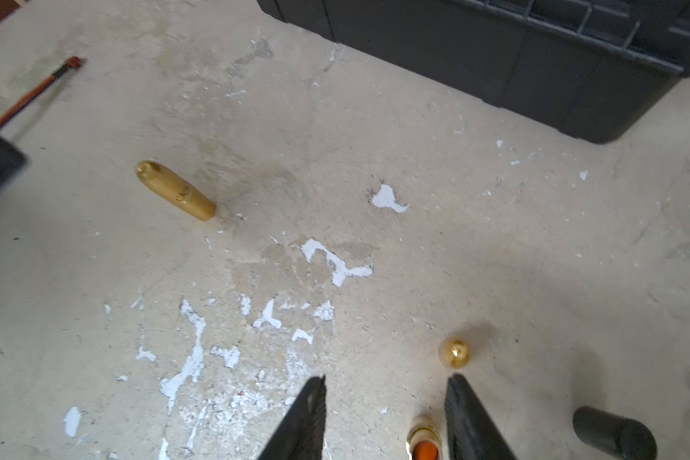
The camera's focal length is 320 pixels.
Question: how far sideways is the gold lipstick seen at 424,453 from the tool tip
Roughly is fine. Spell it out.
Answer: right: two centimetres

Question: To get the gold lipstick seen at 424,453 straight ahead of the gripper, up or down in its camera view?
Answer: down

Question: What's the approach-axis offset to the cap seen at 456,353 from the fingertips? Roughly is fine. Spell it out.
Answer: seven centimetres

